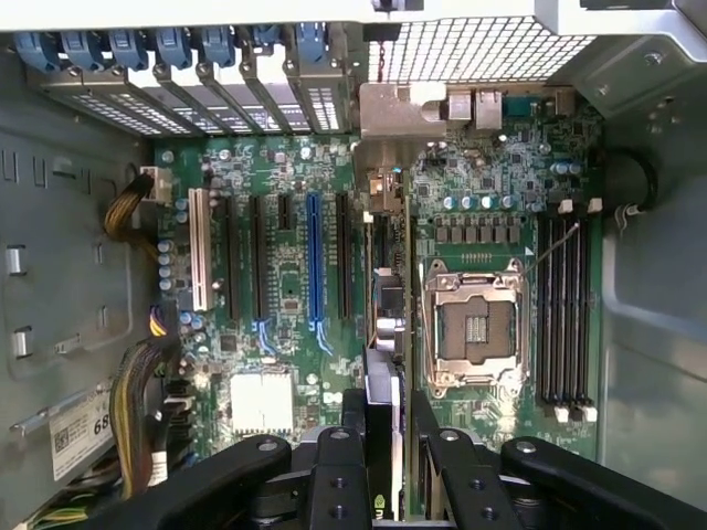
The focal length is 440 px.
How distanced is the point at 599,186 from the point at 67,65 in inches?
12.90

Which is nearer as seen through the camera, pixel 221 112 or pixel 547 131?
pixel 221 112

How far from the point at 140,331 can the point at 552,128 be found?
1.058 ft

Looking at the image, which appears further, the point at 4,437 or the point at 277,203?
the point at 277,203

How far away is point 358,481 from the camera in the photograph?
0.091 metres

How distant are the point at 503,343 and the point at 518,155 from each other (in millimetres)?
135

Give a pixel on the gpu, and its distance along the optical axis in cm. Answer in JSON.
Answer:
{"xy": [389, 320], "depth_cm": 17.1}

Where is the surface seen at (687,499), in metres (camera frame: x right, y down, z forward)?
(0.181, 0.125, 0.235)

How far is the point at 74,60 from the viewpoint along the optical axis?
0.629ft

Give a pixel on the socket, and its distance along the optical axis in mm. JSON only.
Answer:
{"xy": [474, 332], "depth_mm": 315}

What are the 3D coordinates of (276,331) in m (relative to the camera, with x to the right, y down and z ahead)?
(-0.057, 0.046, 0.320)

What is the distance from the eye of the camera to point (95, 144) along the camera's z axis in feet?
0.844

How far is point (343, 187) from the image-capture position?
1.020 ft

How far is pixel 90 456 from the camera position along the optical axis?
25.2cm

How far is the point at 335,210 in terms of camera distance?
311 mm

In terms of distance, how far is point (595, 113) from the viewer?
0.999 feet

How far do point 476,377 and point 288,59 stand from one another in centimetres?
24.3

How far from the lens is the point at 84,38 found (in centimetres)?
18.6

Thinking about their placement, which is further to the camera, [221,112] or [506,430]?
[506,430]
